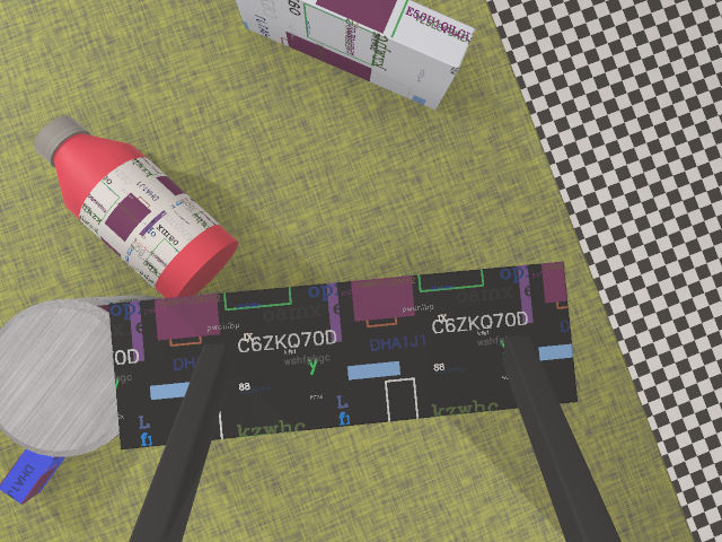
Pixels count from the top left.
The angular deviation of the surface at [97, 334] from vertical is 90 deg.
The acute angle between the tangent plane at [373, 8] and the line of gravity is 90 deg.
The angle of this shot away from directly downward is 3 deg.
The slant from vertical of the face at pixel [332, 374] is 90 deg.
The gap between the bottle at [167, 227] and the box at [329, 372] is 13 mm.
